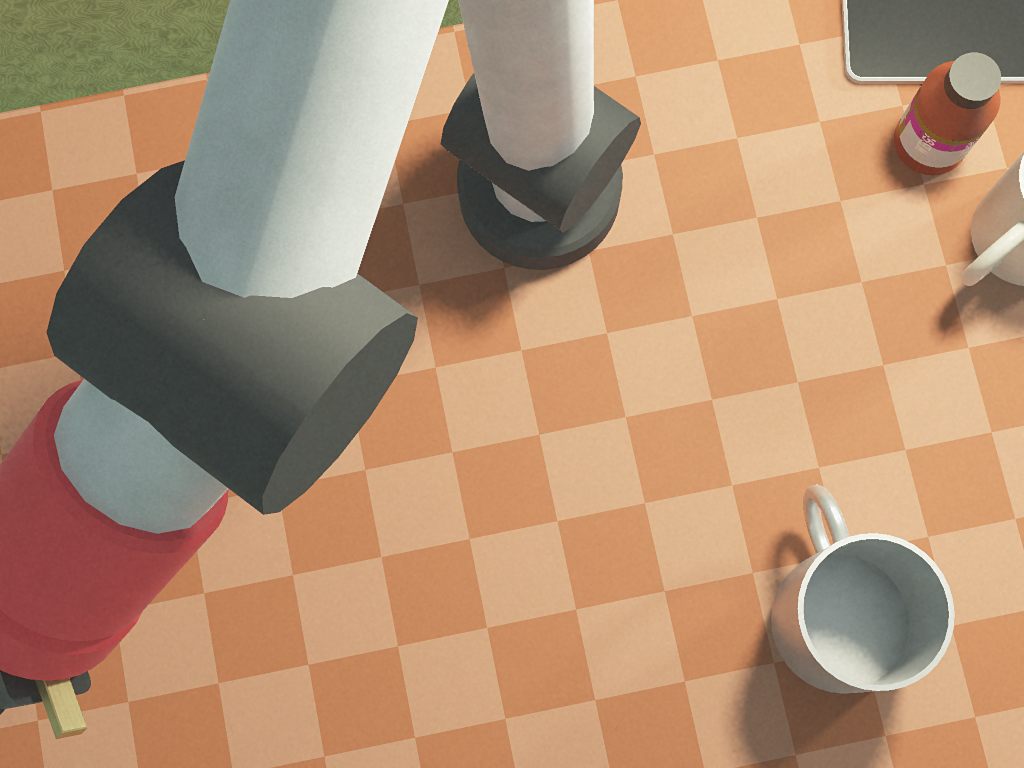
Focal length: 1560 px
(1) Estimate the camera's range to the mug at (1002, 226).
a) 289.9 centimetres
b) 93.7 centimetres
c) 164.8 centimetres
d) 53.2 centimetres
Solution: b) 93.7 centimetres
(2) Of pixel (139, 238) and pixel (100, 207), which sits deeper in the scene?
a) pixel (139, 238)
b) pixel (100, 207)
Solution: b) pixel (100, 207)
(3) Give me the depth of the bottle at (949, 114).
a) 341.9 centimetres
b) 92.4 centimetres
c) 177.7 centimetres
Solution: b) 92.4 centimetres
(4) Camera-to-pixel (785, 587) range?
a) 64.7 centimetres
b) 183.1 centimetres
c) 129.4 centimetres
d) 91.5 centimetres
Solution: d) 91.5 centimetres
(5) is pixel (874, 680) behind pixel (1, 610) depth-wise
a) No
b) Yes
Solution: b) Yes
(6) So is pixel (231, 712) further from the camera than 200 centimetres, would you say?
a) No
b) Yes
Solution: a) No
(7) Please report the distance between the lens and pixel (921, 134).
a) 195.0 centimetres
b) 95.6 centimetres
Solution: b) 95.6 centimetres
